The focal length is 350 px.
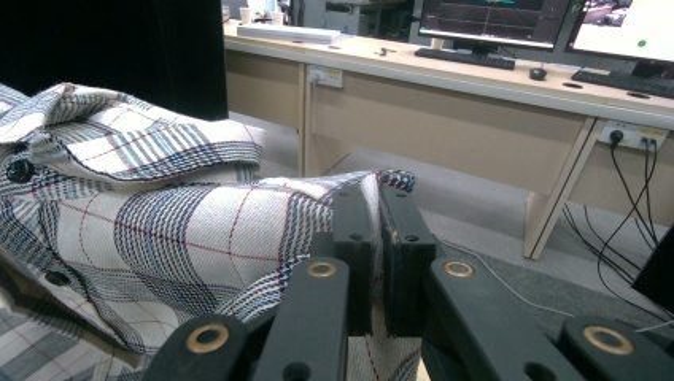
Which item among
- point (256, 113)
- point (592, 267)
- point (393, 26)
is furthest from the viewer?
point (393, 26)

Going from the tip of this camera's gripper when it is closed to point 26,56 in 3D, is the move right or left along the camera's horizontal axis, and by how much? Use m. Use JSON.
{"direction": "left", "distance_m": 1.037}

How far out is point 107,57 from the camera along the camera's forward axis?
1345 mm

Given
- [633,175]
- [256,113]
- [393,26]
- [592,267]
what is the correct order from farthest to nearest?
[393,26], [256,113], [592,267], [633,175]

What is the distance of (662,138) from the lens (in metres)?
1.126

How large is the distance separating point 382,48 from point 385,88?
0.986 feet

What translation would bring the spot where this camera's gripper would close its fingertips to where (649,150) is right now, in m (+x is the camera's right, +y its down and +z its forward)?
(1.042, -0.146, 1.042)

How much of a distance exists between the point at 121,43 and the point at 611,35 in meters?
1.963

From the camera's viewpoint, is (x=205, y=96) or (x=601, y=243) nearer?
(x=205, y=96)

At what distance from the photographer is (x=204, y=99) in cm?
149.5

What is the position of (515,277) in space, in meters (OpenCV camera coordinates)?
(0.764, 0.367, 1.467)

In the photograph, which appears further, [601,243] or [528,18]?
[601,243]

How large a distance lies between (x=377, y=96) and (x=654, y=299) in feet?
4.070

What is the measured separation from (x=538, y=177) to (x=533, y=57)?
0.651 meters

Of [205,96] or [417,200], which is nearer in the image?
[205,96]

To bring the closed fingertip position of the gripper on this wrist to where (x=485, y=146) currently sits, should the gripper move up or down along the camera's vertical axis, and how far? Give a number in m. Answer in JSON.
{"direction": "up", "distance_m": 0.190}

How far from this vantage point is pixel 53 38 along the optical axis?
3.870ft

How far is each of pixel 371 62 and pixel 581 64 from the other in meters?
0.960

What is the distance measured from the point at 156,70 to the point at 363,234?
5.412 feet

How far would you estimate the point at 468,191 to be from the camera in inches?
81.32

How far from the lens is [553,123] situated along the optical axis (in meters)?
1.271

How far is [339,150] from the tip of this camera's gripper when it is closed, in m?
2.124

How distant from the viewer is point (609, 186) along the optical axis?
1.285 m

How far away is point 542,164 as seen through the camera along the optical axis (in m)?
1.356

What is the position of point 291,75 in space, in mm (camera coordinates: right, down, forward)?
(-221, -570, 1698)

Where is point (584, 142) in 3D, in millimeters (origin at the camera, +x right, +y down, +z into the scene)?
(899, -179, 1246)

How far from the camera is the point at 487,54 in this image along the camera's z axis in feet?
5.538
